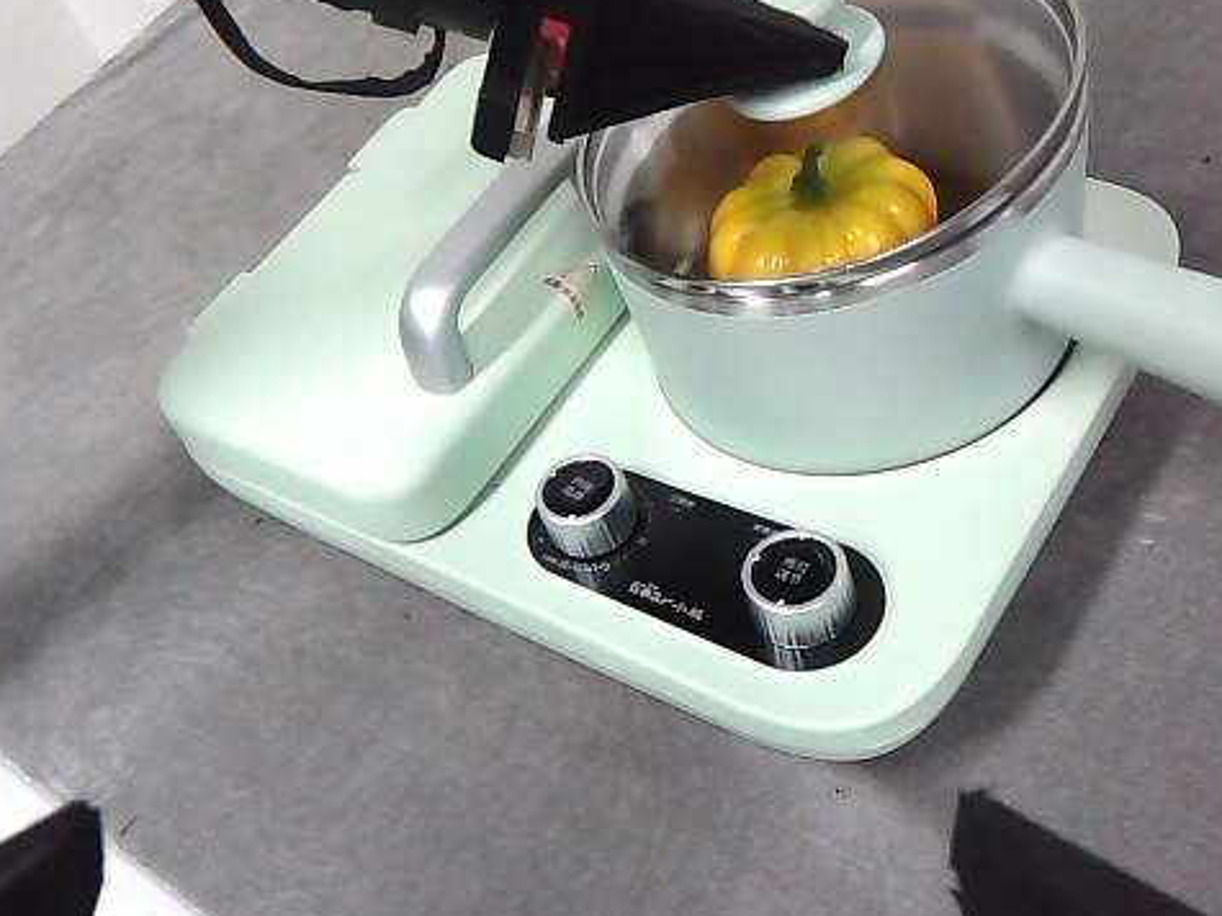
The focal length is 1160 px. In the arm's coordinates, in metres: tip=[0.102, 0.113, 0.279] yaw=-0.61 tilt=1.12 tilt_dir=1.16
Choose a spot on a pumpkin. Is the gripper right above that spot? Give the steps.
Pumpkin: at (821, 209)
Where the gripper would land: below the picture
Gap right in the picture ≈ 0.053 m
Gap up in the picture ≈ 0.297 m
Picture right, in the arm's axes = (cos(yaw), sin(yaw)) = (cos(-0.61), sin(-0.61)) = (0.820, -0.573)
Picture up, in the arm's axes = (-sin(yaw), cos(yaw)) = (0.573, 0.820)
Move = gap right · picture right + gap up · picture up = 0.053 · (0.820, -0.573) + 0.297 · (0.573, 0.820) = (0.214, 0.213) m
Target = tip + move = (0.102, 0.113) + (0.214, 0.213) = (0.316, 0.326) m
Distance to move = √(0.214² + 0.213²) = 0.302 m
Lined up (within 0.02 m)? 0.302 ≥ 0.02, so no
